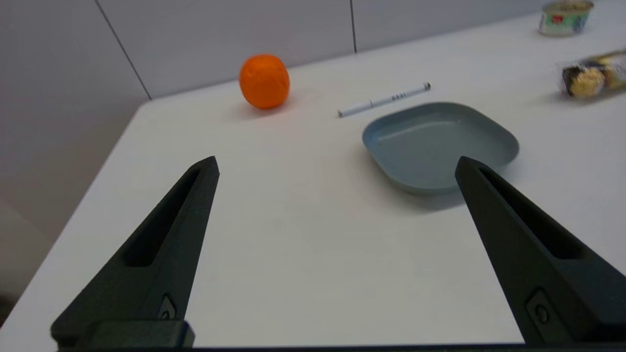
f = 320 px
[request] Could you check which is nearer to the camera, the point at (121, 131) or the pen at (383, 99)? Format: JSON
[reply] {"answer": "pen at (383, 99)"}
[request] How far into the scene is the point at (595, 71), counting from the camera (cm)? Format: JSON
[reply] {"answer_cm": 34.7}
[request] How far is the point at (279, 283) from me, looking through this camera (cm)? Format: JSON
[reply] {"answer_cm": 25.1}
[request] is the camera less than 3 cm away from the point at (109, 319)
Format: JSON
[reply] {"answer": false}
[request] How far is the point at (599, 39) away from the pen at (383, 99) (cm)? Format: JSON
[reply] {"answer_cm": 35.1}
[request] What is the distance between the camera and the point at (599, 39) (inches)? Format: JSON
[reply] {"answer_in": 18.6}
